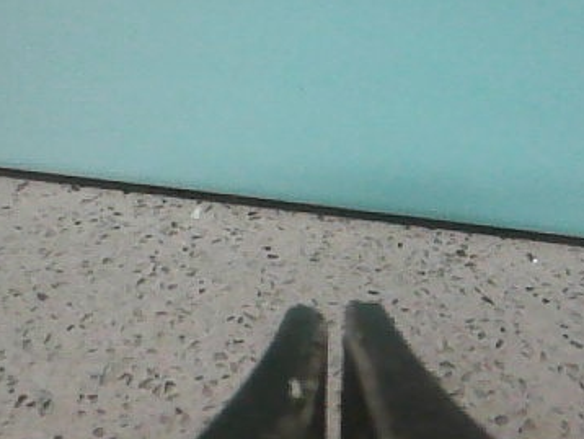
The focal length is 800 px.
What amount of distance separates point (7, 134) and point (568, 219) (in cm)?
14.0

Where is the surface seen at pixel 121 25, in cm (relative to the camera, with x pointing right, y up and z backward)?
(-3.7, 4.3, -17.8)

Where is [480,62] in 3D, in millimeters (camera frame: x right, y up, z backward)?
(41, 34, -171)

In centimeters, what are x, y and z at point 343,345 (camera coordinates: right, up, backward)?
(0.7, -1.6, -10.3)

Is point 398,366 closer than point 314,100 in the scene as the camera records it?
Yes

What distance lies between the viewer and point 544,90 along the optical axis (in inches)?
6.82

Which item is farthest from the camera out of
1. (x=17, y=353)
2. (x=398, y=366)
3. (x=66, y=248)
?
(x=66, y=248)

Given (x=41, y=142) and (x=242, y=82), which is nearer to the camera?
(x=242, y=82)

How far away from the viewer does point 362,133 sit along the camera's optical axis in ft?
0.62

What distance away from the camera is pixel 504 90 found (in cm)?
17.5

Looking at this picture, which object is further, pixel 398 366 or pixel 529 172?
pixel 529 172

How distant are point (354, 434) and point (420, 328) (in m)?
0.09

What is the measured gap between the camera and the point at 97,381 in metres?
0.17

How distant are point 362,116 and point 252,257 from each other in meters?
0.04

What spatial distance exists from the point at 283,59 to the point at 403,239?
0.185ft

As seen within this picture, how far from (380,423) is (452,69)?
0.11 meters

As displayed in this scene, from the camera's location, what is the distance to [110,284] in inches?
7.29

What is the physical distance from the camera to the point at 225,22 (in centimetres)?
17.3

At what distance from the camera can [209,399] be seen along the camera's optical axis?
164 millimetres

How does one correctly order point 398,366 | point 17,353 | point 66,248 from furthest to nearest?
point 66,248 → point 17,353 → point 398,366

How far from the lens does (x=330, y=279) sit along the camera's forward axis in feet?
0.62

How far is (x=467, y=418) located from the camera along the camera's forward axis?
82 mm
